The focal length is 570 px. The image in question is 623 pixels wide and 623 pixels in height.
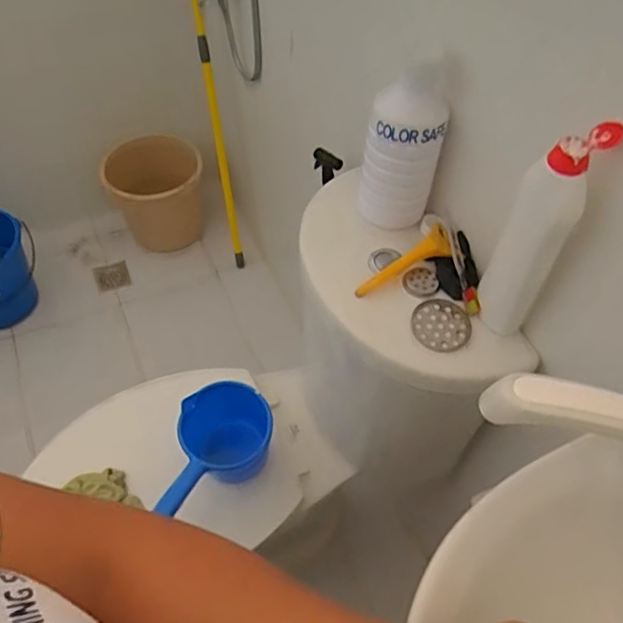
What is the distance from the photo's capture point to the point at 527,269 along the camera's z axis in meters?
0.581

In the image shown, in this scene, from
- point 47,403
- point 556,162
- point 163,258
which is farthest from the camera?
point 163,258

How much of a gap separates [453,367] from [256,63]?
1045 mm

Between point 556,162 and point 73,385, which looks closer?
point 556,162

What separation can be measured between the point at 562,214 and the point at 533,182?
0.135 feet

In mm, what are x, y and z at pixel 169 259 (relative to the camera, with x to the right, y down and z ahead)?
(-448, -164, 1790)

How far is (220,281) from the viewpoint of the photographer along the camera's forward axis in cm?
179.1

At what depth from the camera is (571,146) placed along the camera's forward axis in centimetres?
48.8

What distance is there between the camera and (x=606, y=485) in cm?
44.7

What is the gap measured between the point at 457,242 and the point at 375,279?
126mm

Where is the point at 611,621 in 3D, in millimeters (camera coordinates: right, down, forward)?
(253, 262, 470)

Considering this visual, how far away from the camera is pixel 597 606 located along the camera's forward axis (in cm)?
46.9

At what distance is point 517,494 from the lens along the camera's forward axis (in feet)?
1.471

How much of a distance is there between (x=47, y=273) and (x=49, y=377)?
315 mm

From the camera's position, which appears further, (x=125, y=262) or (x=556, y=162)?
(x=125, y=262)

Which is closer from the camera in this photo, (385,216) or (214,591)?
(214,591)

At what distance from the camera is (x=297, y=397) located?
106.7 centimetres

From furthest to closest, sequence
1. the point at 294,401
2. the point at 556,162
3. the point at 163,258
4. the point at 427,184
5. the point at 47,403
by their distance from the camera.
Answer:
the point at 163,258
the point at 47,403
the point at 294,401
the point at 427,184
the point at 556,162

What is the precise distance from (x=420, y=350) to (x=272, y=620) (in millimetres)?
401

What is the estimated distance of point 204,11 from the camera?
1.348 metres

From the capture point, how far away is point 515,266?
24.06 inches

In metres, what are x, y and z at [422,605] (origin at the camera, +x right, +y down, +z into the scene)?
(0.081, 0.213, 0.406)

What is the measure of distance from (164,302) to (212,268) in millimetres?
185
